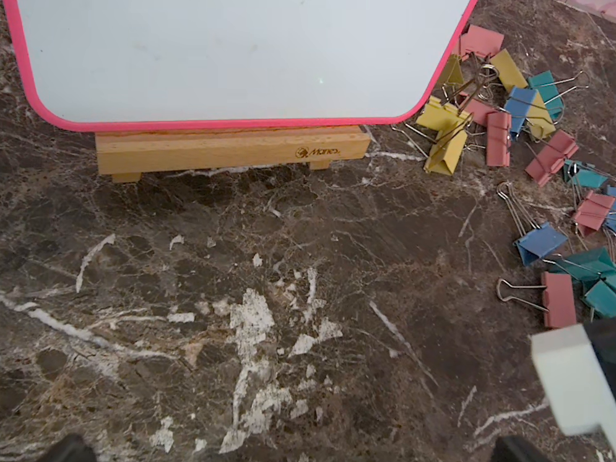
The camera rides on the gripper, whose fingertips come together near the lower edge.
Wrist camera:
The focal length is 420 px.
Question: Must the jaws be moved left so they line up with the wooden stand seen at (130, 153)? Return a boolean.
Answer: true

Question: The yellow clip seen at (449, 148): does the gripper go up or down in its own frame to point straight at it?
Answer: down

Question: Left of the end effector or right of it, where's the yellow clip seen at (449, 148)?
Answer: right

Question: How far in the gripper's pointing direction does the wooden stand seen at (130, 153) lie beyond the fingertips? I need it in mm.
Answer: 176

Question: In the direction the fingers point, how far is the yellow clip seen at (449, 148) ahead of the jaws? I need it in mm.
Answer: 318

